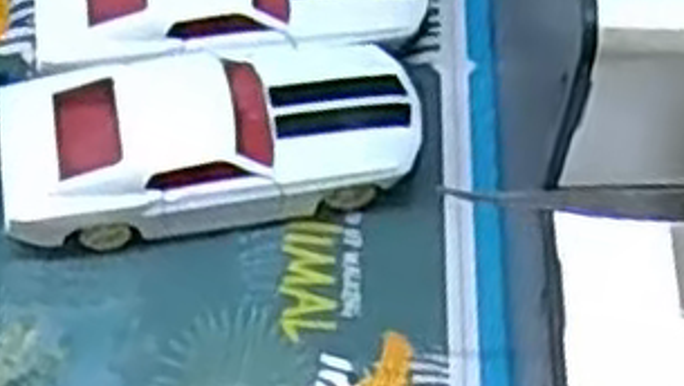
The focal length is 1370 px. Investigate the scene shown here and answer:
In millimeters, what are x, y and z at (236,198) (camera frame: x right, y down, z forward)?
(-32, 2, 413)

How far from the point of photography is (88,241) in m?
0.417

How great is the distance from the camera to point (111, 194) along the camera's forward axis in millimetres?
403

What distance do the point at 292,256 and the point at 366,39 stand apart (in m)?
0.076

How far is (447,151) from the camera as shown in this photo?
44.8 centimetres

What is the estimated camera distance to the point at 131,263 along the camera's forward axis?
0.425 m

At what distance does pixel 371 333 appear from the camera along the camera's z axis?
1.365 feet

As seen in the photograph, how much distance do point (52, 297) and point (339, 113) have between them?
0.346 feet

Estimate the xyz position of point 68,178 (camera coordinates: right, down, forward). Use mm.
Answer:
(-82, -4, 404)

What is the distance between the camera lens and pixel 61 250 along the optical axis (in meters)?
0.423

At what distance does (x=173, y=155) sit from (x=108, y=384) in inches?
2.78

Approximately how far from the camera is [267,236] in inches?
17.00

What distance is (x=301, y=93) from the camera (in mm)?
430

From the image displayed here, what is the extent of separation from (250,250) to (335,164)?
0.039 meters

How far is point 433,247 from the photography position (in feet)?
1.414

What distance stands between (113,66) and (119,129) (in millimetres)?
25

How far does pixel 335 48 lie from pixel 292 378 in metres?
0.108

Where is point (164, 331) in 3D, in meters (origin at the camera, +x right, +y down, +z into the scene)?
(-0.054, 0.042, 0.413)
